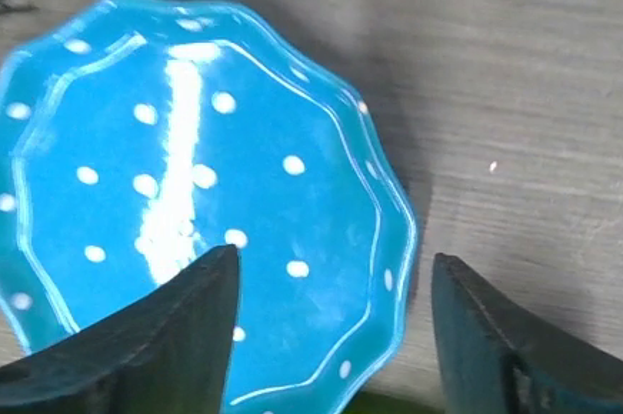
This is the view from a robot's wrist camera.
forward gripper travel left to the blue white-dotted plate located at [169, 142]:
0.10 metres
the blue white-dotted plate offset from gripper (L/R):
left by 0.07 metres
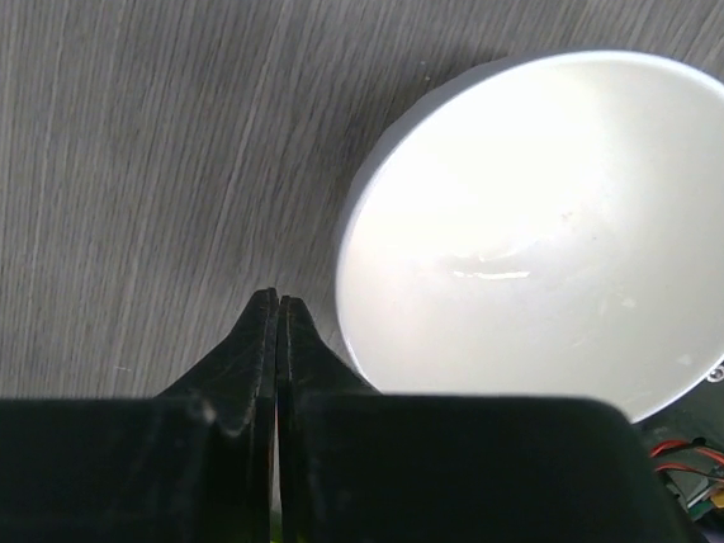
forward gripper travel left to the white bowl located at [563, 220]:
0.04 metres
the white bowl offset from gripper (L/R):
right by 0.10 metres
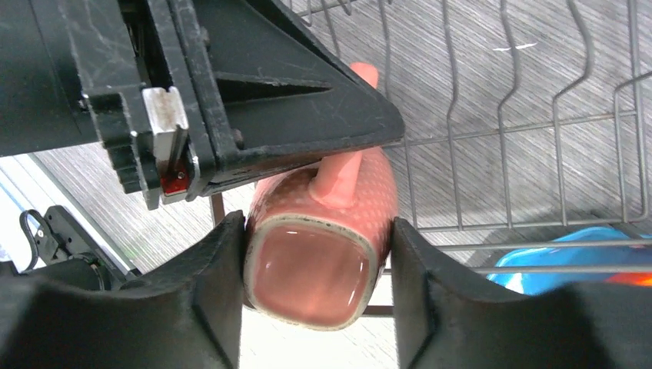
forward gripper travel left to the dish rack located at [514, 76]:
0.12 metres
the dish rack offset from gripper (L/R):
right by 0.13 metres
